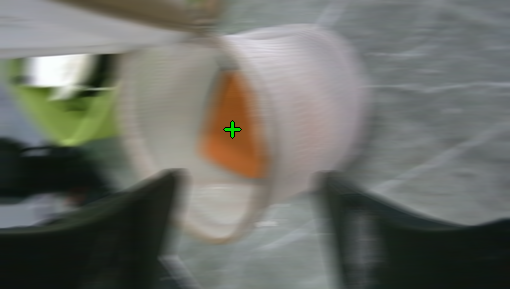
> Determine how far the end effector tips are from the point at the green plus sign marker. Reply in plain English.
Straight-line range from the fingertips to the point at the green plus sign marker: 11.4 cm.
